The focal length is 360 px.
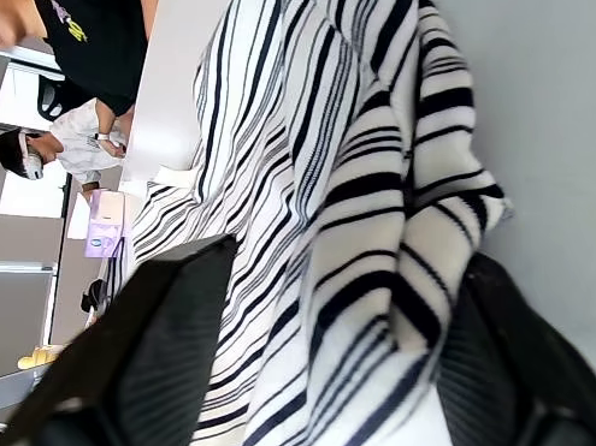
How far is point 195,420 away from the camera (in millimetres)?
78

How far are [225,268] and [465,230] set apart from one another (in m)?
0.053

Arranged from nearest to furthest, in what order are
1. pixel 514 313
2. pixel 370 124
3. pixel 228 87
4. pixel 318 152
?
1. pixel 514 313
2. pixel 370 124
3. pixel 318 152
4. pixel 228 87

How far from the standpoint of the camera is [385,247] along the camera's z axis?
0.070 m

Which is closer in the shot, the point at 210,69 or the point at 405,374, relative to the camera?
the point at 405,374

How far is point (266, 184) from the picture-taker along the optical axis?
0.161 metres

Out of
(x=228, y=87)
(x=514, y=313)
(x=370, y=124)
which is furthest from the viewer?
(x=228, y=87)

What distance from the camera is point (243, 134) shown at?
0.663 feet

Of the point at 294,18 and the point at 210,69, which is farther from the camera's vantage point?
the point at 210,69

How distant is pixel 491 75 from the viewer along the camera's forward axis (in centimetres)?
8.8

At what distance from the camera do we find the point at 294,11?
0.481ft

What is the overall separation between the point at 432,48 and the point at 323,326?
2.99 inches

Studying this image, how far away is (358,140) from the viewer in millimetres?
92

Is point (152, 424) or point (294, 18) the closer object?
point (152, 424)

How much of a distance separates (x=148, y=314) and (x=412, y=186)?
56 millimetres

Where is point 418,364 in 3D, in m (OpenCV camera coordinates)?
(0.022, 0.027, 0.066)

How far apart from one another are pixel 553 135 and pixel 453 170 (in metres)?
0.024

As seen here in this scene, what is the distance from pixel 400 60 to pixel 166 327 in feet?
0.280

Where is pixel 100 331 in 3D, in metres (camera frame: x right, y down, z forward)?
(-0.032, 0.017, 0.062)

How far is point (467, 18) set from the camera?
95 millimetres

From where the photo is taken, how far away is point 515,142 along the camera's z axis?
0.262 ft

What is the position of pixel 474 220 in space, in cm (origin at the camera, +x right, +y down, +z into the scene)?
(3.6, -0.1, 7.1)
